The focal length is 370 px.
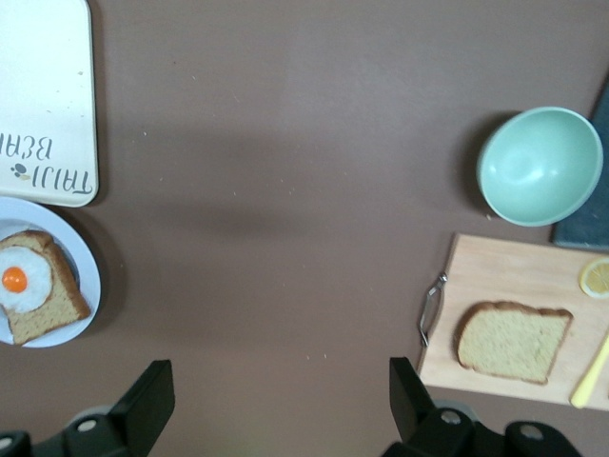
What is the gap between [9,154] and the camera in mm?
478

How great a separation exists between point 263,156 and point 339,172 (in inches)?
3.92

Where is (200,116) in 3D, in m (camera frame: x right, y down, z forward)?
(-0.133, -0.142, 0.460)

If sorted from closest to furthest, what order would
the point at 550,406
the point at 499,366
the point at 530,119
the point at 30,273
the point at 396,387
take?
the point at 396,387, the point at 530,119, the point at 30,273, the point at 499,366, the point at 550,406

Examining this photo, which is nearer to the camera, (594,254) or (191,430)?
(594,254)

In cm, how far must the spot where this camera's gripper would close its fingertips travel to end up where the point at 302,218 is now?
33.7

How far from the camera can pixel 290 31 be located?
0.429 meters

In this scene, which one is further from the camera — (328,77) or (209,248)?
(209,248)

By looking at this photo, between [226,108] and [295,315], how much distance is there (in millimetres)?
298

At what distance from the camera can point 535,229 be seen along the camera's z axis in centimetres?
48.9

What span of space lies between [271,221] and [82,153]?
260 millimetres

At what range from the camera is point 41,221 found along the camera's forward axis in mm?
473

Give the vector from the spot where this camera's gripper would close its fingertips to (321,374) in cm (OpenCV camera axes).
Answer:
(3.3, 16.2, 39.8)

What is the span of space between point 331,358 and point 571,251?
0.362m

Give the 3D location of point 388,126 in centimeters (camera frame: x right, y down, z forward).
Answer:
(10.2, -12.9, 45.6)

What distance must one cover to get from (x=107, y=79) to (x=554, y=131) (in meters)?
0.539

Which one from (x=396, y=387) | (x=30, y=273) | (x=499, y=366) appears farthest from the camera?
(x=499, y=366)

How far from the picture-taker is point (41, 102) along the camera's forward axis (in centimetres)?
45.9

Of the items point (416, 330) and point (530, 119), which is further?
point (416, 330)

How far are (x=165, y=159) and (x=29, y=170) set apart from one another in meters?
0.183

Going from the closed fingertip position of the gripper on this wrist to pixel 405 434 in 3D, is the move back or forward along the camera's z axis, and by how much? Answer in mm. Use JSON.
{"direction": "back", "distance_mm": 41}

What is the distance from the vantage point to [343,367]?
0.557 m

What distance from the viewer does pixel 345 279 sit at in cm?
51.5

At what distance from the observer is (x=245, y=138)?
465 mm

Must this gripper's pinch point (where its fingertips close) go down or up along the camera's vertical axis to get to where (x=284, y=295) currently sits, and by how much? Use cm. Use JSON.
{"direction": "down", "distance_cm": 3.4}

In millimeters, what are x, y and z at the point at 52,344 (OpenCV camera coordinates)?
(-361, 162, 519)

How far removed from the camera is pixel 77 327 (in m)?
0.508
